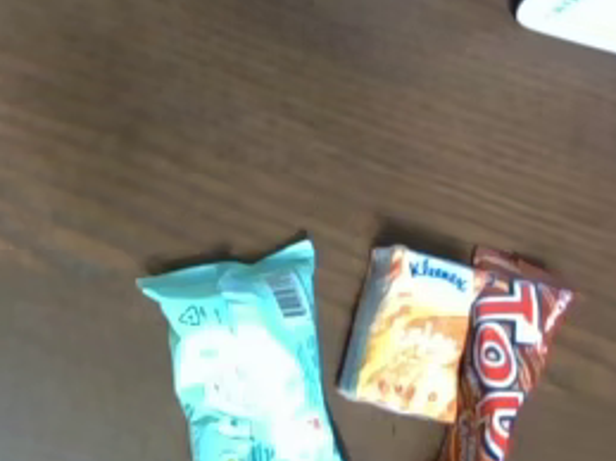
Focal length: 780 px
the spot at <101, 8> z-depth (cm) = 36.6
camera-to-spot at <293, 381> distance (cm) = 34.6
the spot at <27, 22> z-depth (cm) = 35.2
Euclidean the spot at <462, 288>–the spot at <101, 8> (cm) = 21.4
the spot at <189, 326> depth estimate (cm) = 33.5
